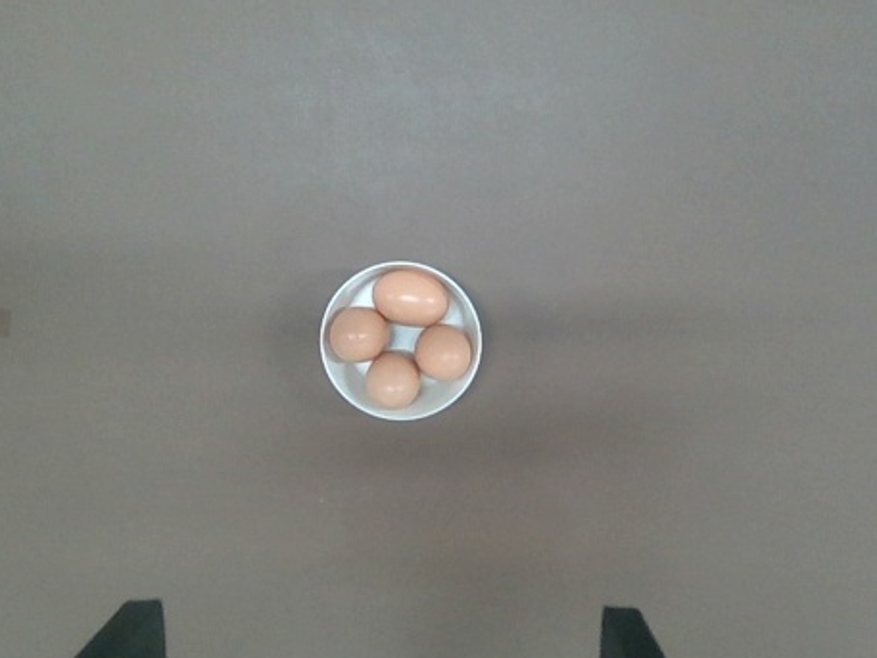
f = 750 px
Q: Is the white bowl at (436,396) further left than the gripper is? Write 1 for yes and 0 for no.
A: 0
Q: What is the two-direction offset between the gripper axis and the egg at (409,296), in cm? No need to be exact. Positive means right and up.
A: (-1, 6)
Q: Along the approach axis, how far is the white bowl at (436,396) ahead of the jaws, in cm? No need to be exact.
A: 40
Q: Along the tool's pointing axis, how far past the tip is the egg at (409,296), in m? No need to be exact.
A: 0.39
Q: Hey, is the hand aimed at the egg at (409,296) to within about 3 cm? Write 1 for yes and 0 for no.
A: 0
